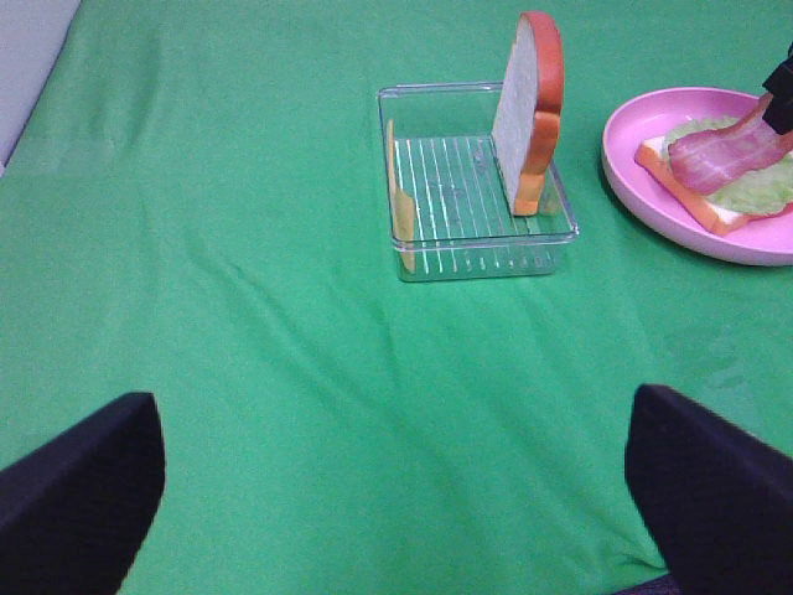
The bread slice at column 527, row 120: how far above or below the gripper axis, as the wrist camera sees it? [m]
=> 0.015m up
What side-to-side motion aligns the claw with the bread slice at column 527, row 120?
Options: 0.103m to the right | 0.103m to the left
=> 0.103m to the right
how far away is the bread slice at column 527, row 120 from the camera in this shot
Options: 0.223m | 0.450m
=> 0.450m
